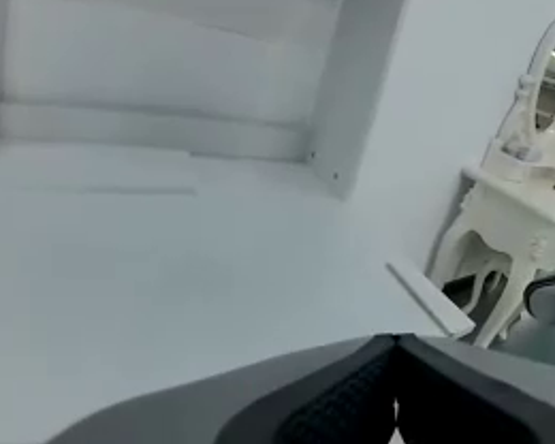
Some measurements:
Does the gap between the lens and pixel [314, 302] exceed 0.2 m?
yes
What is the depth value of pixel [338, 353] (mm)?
~98 mm
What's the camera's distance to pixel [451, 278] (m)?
~1.506 m
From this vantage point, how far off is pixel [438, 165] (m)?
~1.052 m
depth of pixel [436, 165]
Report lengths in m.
~1.051 m
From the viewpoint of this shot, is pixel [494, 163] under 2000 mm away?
yes
